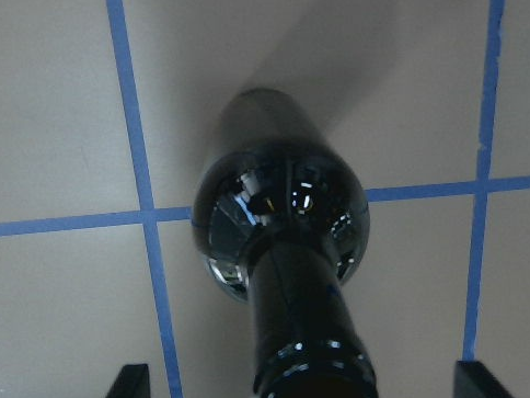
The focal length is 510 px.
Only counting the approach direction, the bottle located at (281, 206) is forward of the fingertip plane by 3 cm.
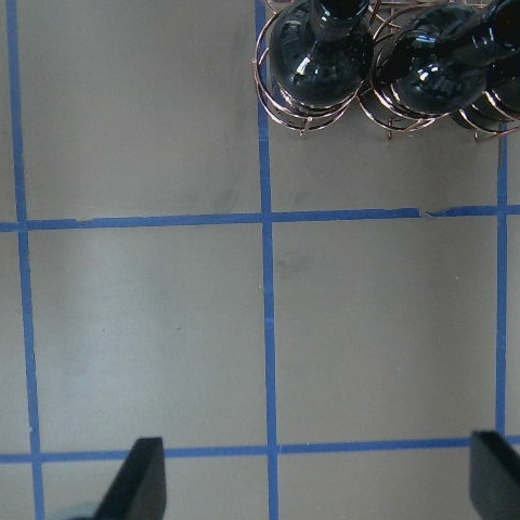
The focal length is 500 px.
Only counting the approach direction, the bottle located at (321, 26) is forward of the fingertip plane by 11 cm.
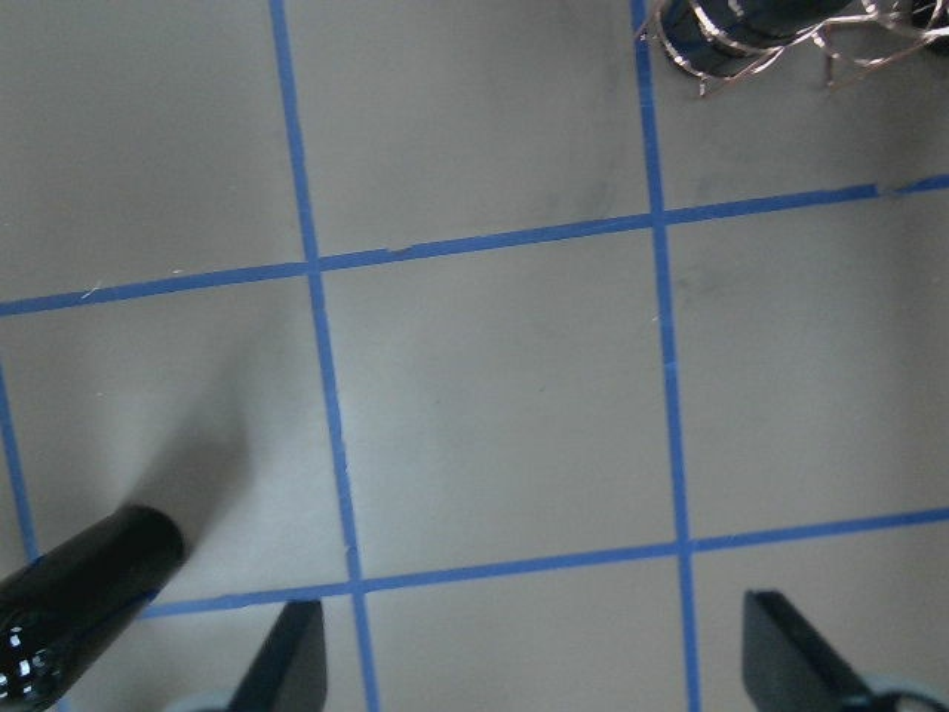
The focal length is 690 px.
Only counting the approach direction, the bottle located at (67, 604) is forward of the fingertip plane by 21 cm.
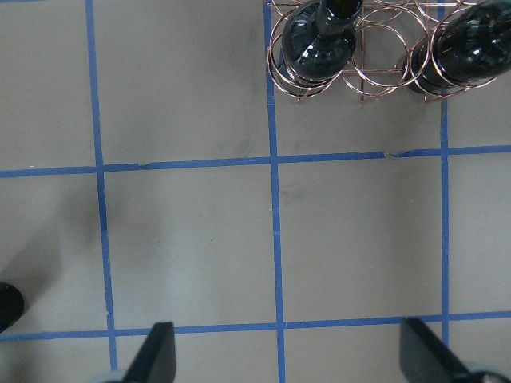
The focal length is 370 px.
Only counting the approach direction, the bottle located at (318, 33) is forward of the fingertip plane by 17 cm.
